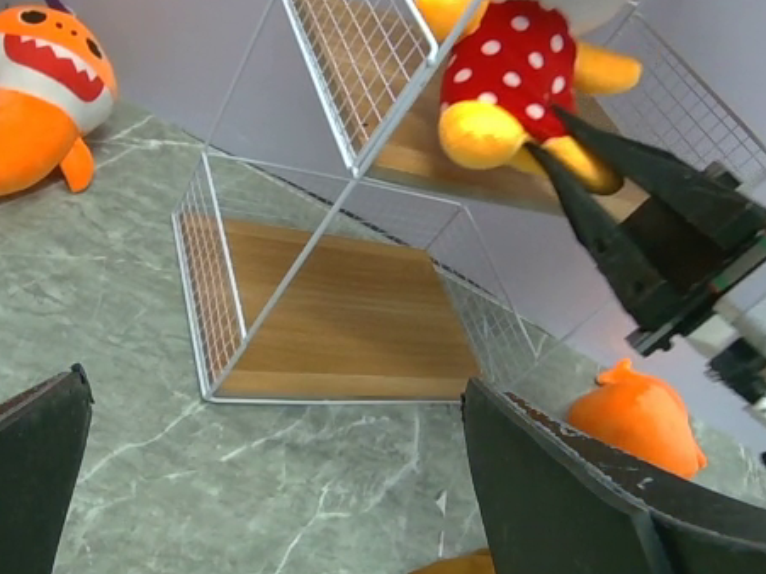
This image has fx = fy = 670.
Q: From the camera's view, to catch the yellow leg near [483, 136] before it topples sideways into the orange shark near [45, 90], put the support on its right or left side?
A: left
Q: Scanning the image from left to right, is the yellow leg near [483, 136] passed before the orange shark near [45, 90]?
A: no
